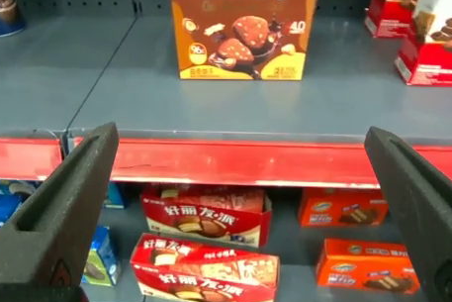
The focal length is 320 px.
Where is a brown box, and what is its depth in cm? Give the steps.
Location: (243, 6)
Endpoints: (174, 23), (311, 23)
Size in pixels = 311 - 174 = 137 px
Real size ≈ 13.5 cm
Distance = focal length × real size / size in pixels = 320 × 13.5 / 137 = 31.5 cm
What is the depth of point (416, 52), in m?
0.334
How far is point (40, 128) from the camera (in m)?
0.305
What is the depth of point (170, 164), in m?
0.301
